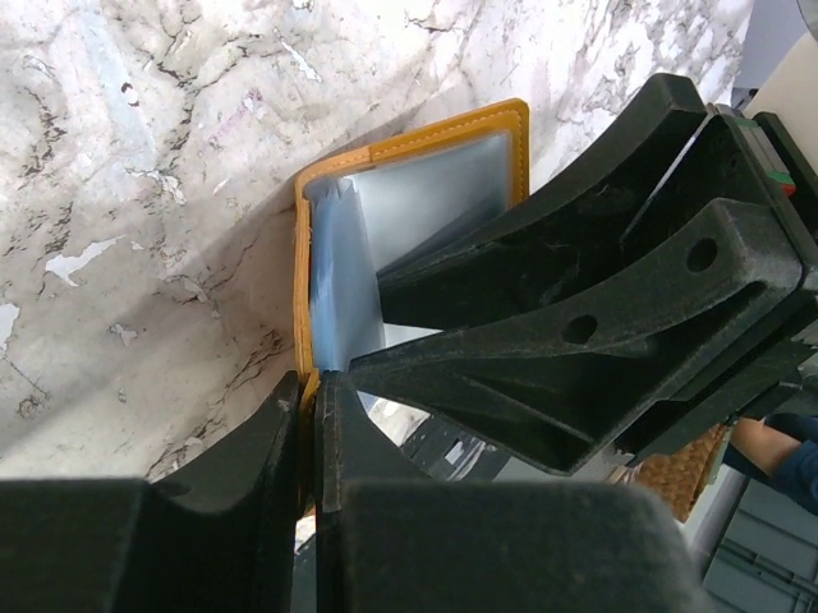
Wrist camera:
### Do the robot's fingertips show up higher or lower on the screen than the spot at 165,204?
lower

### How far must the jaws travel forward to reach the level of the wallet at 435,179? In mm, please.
75mm

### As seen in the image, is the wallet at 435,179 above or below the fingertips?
above

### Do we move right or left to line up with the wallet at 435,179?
right

